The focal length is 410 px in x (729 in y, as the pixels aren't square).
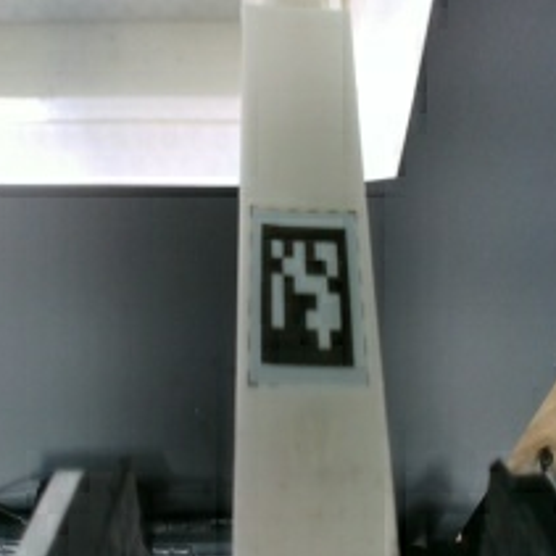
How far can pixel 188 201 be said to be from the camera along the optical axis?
23.0 centimetres

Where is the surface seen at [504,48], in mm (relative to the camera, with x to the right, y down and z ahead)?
(99, -56, 181)

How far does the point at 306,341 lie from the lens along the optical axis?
0.089 m

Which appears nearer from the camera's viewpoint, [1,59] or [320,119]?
[320,119]

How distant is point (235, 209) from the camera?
0.232m

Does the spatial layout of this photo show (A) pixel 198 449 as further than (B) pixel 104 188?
Yes

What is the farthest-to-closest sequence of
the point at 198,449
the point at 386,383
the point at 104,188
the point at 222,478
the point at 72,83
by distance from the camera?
the point at 222,478 > the point at 198,449 > the point at 386,383 > the point at 104,188 > the point at 72,83

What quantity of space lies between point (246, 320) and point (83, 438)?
1.149 ft

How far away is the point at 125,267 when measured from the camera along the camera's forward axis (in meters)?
0.259

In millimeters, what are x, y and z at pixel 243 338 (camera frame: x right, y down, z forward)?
(-7, 7, 89)

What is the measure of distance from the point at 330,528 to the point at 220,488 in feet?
1.268

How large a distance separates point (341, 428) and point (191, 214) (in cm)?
16.7

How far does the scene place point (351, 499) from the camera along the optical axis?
8.0 cm

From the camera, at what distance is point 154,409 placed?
1.164 ft

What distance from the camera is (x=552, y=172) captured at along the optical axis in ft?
0.713

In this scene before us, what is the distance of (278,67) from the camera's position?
4.43 inches

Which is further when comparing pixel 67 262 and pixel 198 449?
pixel 198 449

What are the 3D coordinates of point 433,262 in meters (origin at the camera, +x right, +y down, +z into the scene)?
(0.095, -0.005, 0.254)

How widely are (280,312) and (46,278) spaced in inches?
8.98

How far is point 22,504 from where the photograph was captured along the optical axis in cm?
47.3

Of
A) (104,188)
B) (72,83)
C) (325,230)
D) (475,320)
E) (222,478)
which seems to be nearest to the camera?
(325,230)

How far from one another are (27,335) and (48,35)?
17.6 cm

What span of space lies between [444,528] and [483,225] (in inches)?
13.73
